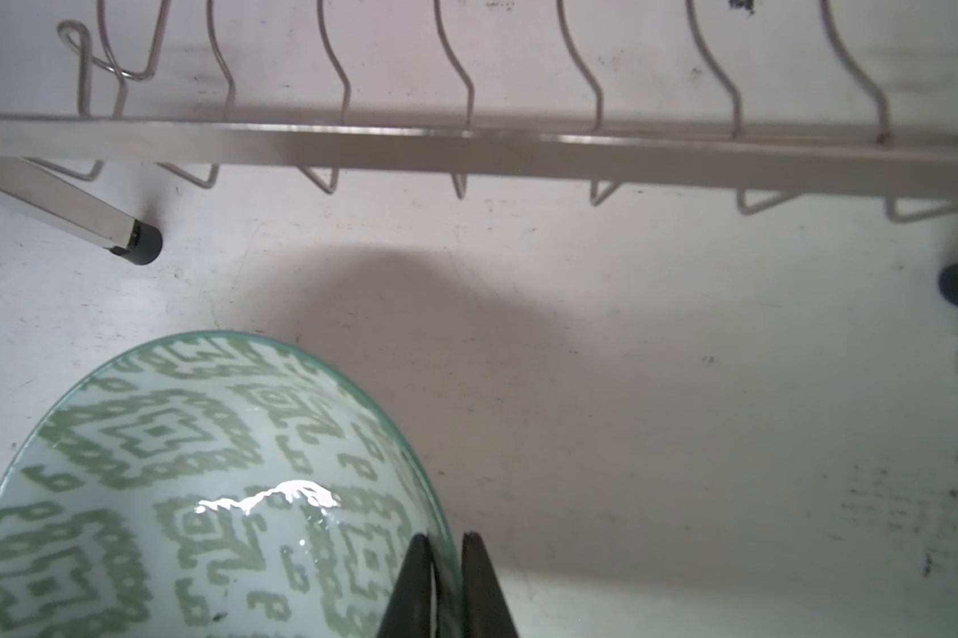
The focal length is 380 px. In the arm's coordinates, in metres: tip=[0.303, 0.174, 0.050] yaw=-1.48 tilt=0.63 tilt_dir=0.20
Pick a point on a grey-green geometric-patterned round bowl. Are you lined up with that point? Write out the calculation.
Grey-green geometric-patterned round bowl: at (213, 503)
Where the gripper would land if lowered straight down: (452, 505)
Gap right in the picture ≈ -0.076 m
Gap up in the picture ≈ 0.005 m
Picture right, in the arm's axes = (cos(yaw), sin(yaw)) = (cos(-1.48), sin(-1.48)) = (0.091, -0.996)
Picture up, in the arm's axes = (-sin(yaw), cos(yaw)) = (0.996, 0.091)
Move = gap right × picture right + gap up × picture up = -0.076 × (0.091, -0.996) + 0.005 × (0.996, 0.091) = (-0.002, 0.076) m
New position = tip + move = (0.303, 0.174) + (-0.002, 0.076) = (0.301, 0.250) m
Distance to move = √((-0.002)² + 0.076²) = 0.076 m
Lined up (within 0.02 m)? 0.076 ≥ 0.02, so no
